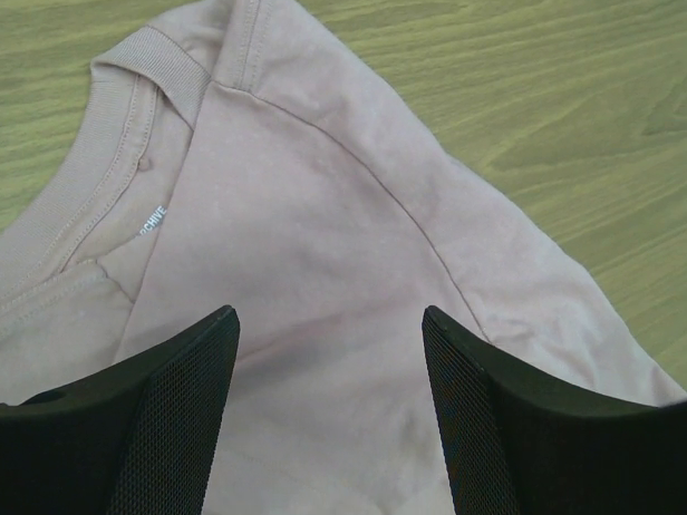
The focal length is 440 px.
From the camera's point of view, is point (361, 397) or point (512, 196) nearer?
point (361, 397)

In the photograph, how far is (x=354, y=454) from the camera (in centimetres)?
21.7

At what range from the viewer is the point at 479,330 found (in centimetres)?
24.6

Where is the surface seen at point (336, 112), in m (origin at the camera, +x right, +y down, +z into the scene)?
(-0.004, -0.075, 0.227)

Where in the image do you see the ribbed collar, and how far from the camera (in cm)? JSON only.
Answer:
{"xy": [133, 99], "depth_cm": 19.6}

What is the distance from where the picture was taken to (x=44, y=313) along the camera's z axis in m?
0.179

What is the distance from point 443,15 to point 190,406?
0.823ft

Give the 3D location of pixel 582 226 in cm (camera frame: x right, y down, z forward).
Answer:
(15.3, -2.0, 27.7)

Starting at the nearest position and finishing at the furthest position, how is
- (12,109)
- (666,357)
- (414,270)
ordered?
(12,109), (414,270), (666,357)

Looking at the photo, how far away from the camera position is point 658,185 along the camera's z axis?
0.302 meters

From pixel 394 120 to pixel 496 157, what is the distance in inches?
2.72

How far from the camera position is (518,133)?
0.265 m

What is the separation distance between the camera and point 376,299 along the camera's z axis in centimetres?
22.7

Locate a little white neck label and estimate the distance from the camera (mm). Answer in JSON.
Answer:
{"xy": [155, 221], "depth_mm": 195}

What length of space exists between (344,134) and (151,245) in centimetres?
10.9

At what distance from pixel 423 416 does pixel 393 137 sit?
0.150 m

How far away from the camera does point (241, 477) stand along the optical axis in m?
0.199

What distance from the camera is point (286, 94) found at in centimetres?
21.9

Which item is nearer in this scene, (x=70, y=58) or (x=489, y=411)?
(x=489, y=411)
